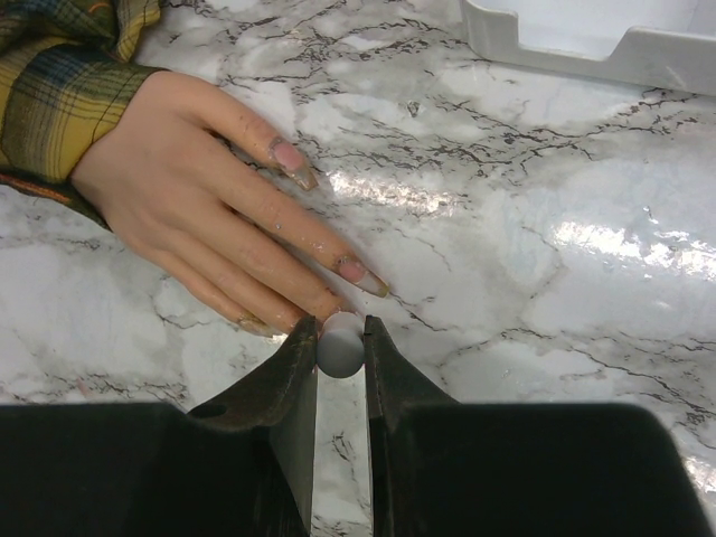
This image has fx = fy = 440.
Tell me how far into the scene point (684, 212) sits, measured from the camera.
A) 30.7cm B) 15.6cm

B

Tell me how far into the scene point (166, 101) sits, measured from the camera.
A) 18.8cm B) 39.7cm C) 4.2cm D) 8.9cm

A

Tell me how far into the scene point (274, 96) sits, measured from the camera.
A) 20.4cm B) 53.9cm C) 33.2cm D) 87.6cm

A

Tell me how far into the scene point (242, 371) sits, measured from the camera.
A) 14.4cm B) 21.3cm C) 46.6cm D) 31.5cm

B

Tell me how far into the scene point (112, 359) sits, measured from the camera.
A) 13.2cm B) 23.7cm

B

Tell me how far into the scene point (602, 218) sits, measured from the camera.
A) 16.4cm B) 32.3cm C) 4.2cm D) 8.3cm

A

